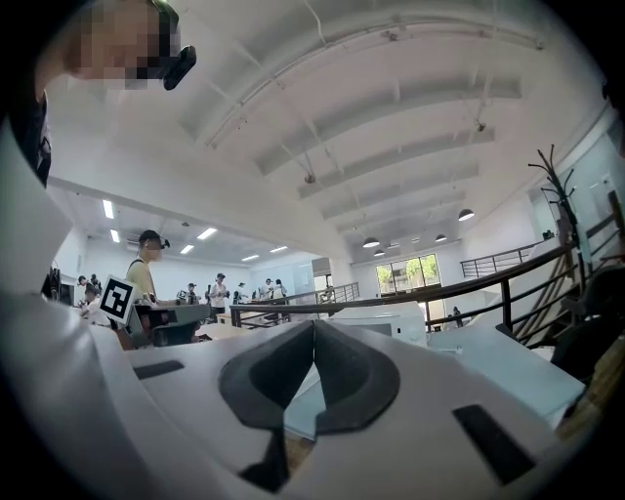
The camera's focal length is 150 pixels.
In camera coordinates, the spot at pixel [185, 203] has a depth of 1.7 meters.
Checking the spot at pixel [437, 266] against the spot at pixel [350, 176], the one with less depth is the spot at pixel [350, 176].
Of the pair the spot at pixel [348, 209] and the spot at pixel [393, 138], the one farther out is the spot at pixel [348, 209].
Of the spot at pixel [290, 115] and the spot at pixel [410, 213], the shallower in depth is the spot at pixel [290, 115].
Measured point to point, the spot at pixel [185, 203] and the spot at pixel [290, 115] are 2.2 meters apart.
